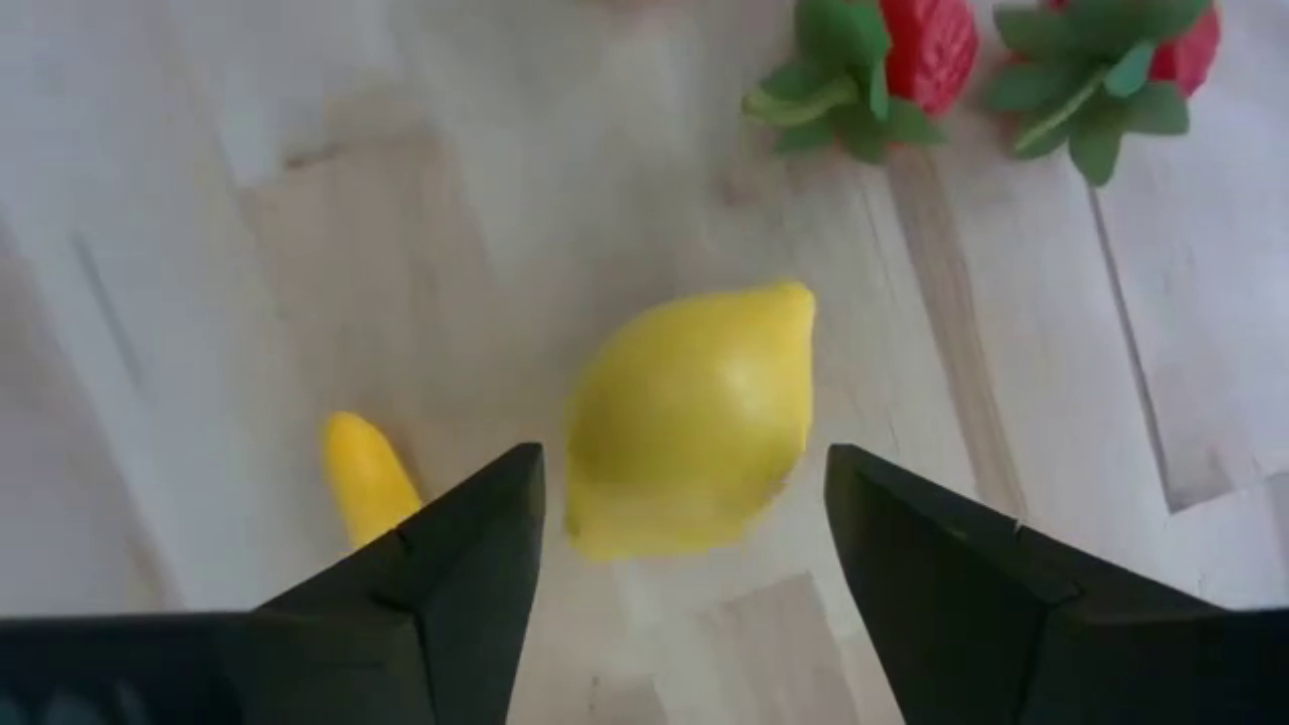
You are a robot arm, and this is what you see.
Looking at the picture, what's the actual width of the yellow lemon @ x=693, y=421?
Just about 4.3 cm.
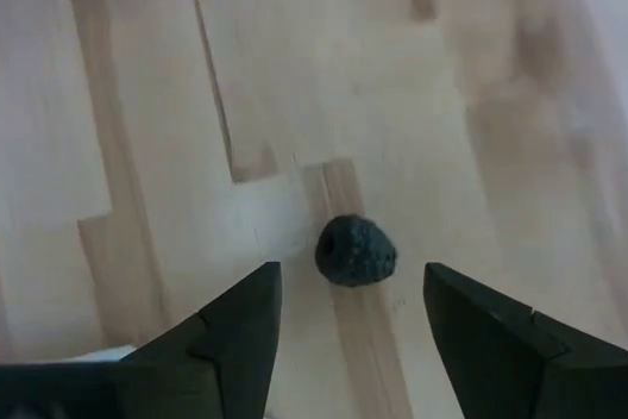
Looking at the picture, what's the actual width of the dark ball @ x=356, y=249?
Just about 2.7 cm.
